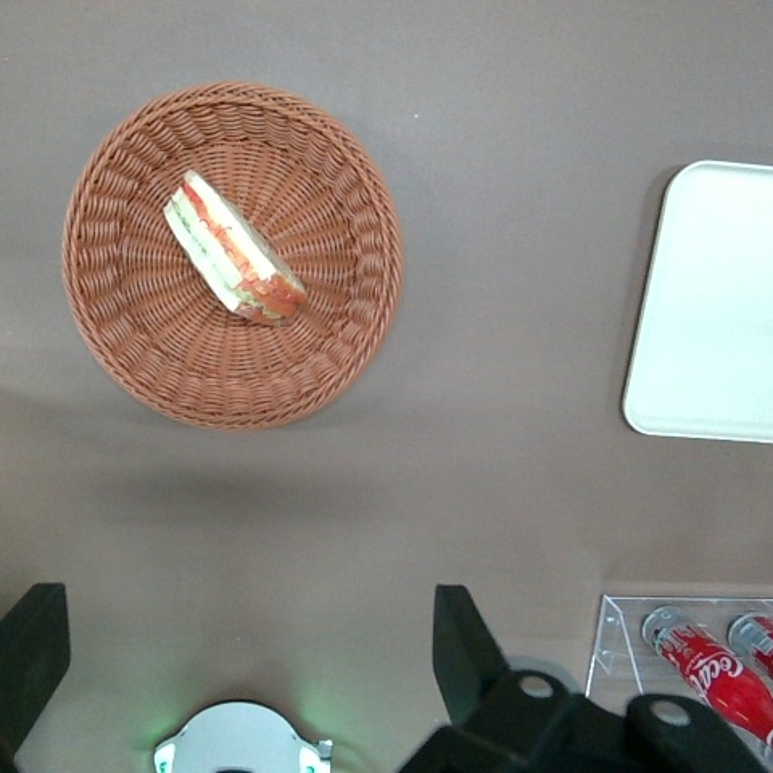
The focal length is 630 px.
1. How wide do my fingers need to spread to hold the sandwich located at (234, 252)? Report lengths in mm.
56
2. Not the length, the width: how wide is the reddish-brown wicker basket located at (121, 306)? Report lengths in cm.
29
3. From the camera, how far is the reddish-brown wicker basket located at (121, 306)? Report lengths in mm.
579
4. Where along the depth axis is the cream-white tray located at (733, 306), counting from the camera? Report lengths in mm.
608
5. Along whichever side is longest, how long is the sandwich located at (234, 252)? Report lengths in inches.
6
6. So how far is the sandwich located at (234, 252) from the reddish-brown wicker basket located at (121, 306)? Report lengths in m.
0.15
